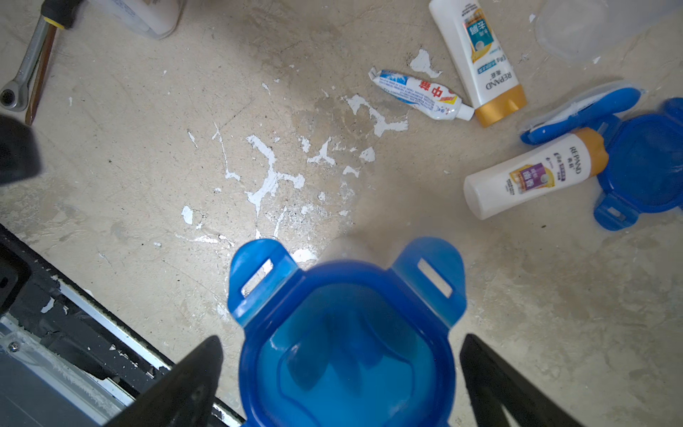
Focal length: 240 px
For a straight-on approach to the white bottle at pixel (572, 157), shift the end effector 20.0 centimeters right and 3.5 centimeters up.
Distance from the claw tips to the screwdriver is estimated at 38.3 centimeters.
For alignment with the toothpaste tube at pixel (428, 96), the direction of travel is right.
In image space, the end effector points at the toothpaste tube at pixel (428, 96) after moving up.
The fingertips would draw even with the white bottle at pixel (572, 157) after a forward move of 14.5 centimeters.
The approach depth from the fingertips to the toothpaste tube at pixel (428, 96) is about 18.0 centimeters.
